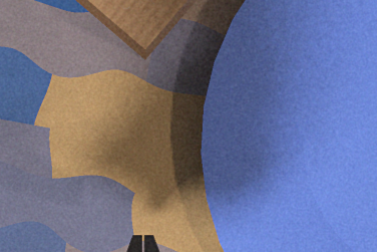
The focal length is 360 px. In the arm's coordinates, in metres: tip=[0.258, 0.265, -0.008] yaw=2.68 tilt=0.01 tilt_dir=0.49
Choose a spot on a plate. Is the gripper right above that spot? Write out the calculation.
Plate: pixel (348, 123)
Spot straight below the gripper: (143, 218)
Offset right in the image ≈ 0.103 m
Offset up in the image ≈ 0.048 m
Image right, in the arm's axes = (cos(yaw), sin(yaw)) = (cos(2.68), sin(2.68)) = (-0.895, 0.445)
Image up, in the arm's axes = (-sin(yaw), cos(yaw)) = (-0.445, -0.895)
Move = offset right × image right + offset up × image up = 0.103 × (-0.895, 0.445) + 0.048 × (-0.445, -0.895) = (-0.114, 0.003) m
Goal = tip + move = (0.258, 0.265) + (-0.114, 0.003) = (0.144, 0.268) m
Distance to move = √((-0.114)² + 0.003²) = 0.114 m
Lined up (within 0.02 m)? 0.114 ≥ 0.02, so no
